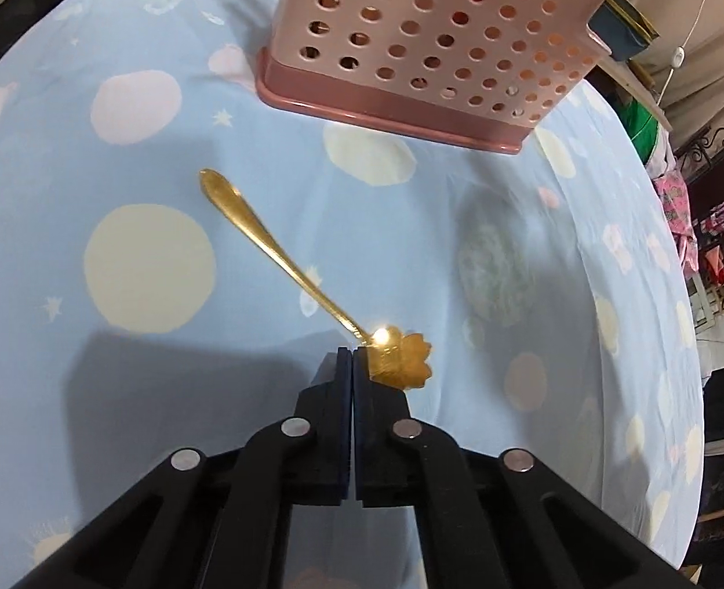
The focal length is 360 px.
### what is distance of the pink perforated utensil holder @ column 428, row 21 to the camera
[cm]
12.1 cm, roughly.

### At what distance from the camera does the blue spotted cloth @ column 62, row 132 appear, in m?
0.111 m or so.

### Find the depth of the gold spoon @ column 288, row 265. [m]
It's roughly 0.137 m from the lens.

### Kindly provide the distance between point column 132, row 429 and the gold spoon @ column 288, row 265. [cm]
Around 8.6 cm, point to point.

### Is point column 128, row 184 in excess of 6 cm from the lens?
Yes

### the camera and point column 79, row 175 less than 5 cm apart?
No

